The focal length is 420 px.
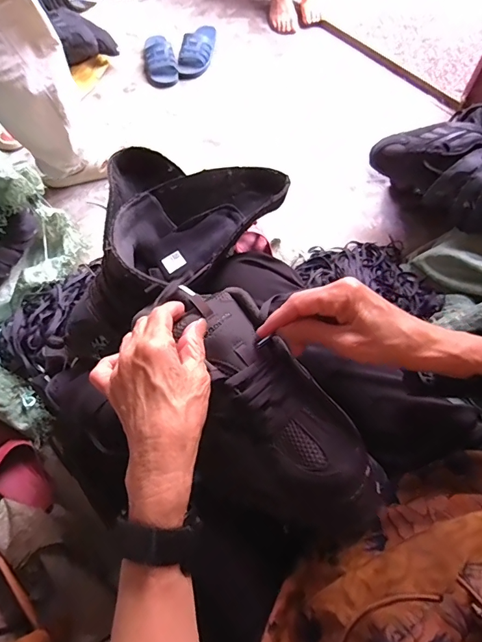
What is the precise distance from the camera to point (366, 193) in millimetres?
1136

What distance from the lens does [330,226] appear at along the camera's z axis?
109.2 centimetres

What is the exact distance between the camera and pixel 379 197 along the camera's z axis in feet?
3.696

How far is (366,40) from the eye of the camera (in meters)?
1.426

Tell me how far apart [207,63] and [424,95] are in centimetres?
69.0

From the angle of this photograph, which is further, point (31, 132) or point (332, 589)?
point (31, 132)

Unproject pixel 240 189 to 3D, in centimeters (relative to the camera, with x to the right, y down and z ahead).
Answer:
(-0.2, -17.7, 56.1)

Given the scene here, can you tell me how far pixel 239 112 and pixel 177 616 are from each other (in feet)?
4.302

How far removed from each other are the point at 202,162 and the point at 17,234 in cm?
54.3

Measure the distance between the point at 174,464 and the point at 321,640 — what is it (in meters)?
0.198

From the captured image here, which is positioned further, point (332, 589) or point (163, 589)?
point (332, 589)

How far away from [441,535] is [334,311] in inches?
7.09

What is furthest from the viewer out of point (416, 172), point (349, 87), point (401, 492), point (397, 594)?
point (349, 87)

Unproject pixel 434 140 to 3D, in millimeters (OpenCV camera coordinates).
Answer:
(416, -390, 918)

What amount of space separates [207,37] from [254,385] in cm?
144.4

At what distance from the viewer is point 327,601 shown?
32.7cm

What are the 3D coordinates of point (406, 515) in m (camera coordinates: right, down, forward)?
(0.134, 0.158, 0.348)

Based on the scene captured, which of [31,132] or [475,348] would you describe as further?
[31,132]

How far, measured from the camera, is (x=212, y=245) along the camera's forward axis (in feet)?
1.758

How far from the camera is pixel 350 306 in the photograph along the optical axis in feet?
1.076

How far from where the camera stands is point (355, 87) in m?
1.335

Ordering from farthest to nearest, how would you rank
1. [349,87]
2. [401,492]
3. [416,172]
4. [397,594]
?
[349,87]
[416,172]
[401,492]
[397,594]

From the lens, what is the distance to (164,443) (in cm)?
27.0
